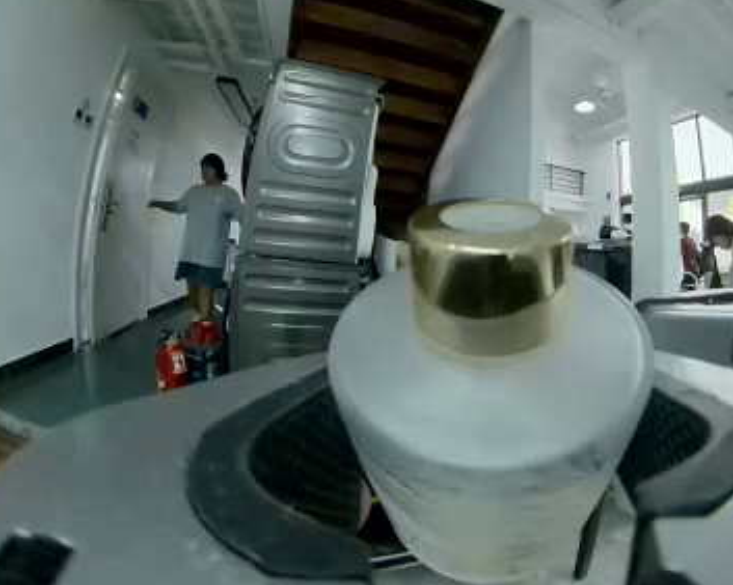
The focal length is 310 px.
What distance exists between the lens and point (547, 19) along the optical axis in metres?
1.096

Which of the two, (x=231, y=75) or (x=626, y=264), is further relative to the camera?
(x=231, y=75)

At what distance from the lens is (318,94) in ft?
3.863

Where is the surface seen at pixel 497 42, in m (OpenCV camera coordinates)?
(0.759, -1.620, 1.479)

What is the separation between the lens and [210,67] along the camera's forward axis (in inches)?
92.38

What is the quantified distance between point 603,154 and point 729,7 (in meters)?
3.841

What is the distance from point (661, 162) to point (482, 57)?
1388 mm

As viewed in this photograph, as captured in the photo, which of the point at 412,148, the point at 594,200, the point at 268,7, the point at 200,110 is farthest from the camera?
the point at 594,200

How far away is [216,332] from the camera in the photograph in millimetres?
1823

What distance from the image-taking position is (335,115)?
3.949ft

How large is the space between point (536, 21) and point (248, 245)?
74.82 inches

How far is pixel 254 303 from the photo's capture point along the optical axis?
129.8 centimetres

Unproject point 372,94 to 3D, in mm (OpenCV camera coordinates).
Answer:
(-20, -842, 1202)

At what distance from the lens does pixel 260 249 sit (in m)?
1.265

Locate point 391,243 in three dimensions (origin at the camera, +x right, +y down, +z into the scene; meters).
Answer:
(0.138, -0.281, 1.847)

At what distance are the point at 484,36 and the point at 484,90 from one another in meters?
0.377

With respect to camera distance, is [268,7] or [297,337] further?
[268,7]

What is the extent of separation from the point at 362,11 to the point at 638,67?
187.1cm

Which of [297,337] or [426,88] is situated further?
[426,88]

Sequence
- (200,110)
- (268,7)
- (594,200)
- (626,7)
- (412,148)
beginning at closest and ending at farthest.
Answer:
1. (626,7)
2. (268,7)
3. (412,148)
4. (200,110)
5. (594,200)

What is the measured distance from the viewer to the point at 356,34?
5.062 ft

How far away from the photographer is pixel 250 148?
1246 millimetres

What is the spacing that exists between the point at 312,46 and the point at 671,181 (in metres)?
2.472
